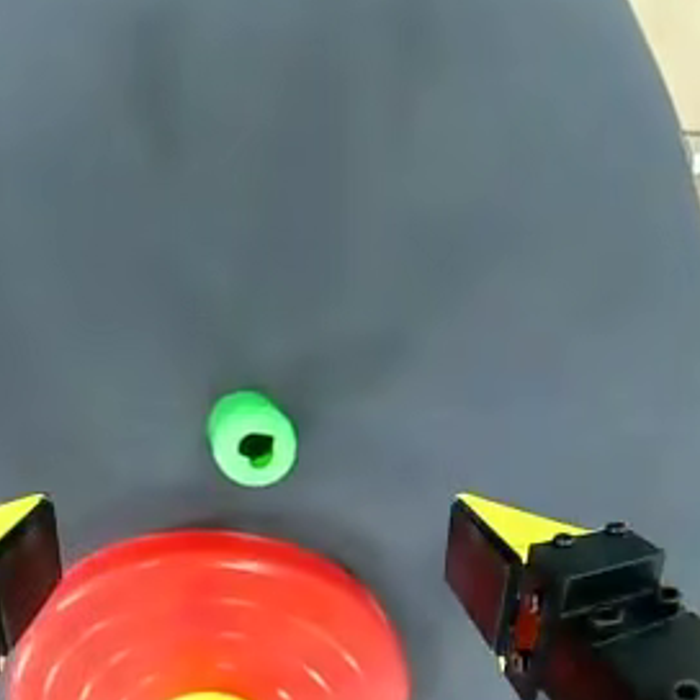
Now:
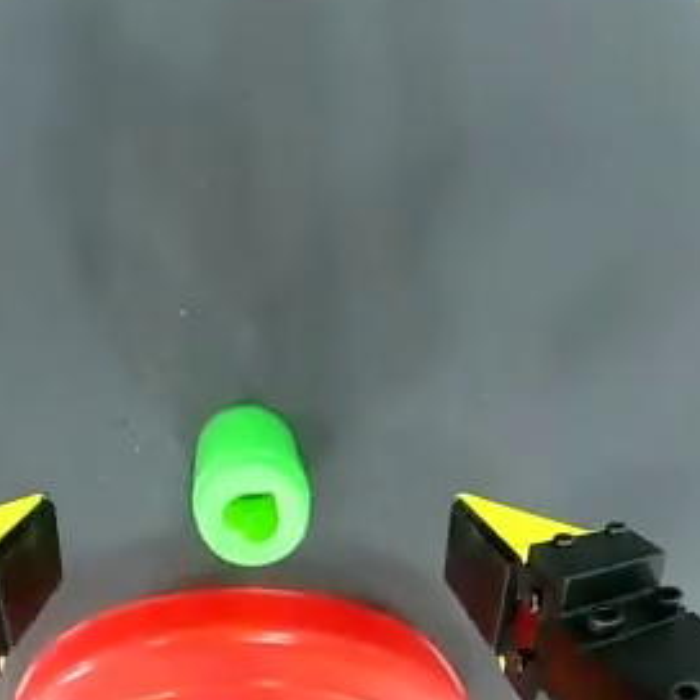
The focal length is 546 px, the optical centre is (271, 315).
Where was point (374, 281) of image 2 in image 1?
[349, 306]
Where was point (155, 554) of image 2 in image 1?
[153, 501]
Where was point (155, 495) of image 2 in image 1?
[161, 452]
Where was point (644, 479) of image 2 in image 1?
[559, 494]
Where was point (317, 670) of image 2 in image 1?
[275, 607]
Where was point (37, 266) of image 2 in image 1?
[90, 260]
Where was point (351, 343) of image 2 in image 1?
[326, 351]
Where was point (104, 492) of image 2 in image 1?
[119, 446]
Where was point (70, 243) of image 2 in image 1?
[120, 246]
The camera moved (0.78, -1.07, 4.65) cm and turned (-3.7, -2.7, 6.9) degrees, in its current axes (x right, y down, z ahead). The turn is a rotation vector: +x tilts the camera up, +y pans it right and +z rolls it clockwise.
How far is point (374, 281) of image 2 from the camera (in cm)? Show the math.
Same point in image 1: (349, 306)
Lens distortion: small
Corrected for the turn = (349, 306) rotated by (3.7, 2.7, -6.9) degrees = (372, 260)
Disparity in y = 260 - 281 = -21 px
Pixels from centre = 260 - 315 = -55 px
Depth = (focal length × move down - pixels from centre × move ahead) / disparity = (546 × (-1.07) - (-55) × 4.65) / (-21) = (-584.22 - (-255.75)) / (-21) = -328.47 / (-21) = 15.6 cm
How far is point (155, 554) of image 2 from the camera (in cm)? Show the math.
Same point in image 1: (153, 501)
Lens distortion: too large to triangulate
Depth by eye ≈ 14.8 cm
